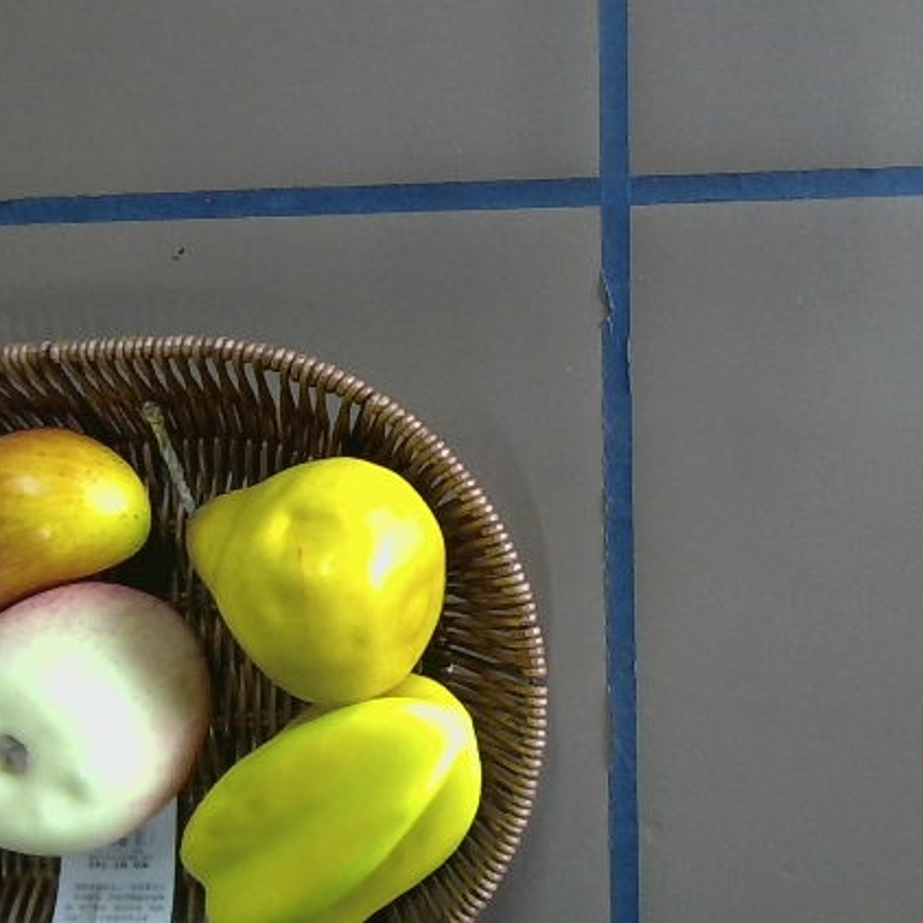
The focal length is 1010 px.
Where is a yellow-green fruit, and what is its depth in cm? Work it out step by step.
Position in the image: (320, 561)
Opposite edges: (280, 473), (387, 688)
Size in the image = sqrt((387 - 280)^2 + (688 - 473)^2) = 240 px
Physical size ≈ 7.2 cm
Distance = focal length * physical size / size in the image = 1010 * 7.2 / 240 = 30.3 cm
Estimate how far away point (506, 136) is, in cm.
36.1
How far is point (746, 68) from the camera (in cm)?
35.4
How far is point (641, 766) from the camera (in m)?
0.363
